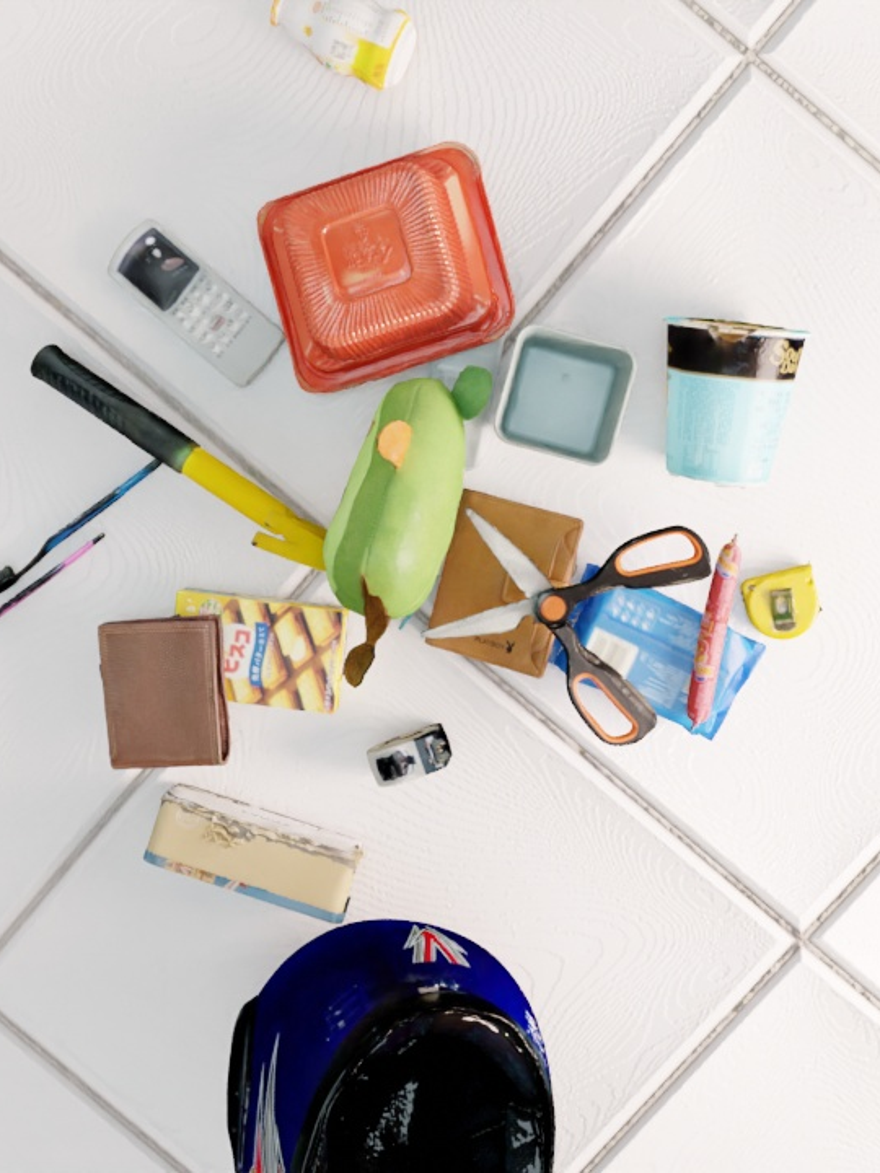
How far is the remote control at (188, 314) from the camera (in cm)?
119.7
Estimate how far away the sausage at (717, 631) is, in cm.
114.4
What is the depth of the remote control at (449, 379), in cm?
118.9
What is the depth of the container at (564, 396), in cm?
114.0
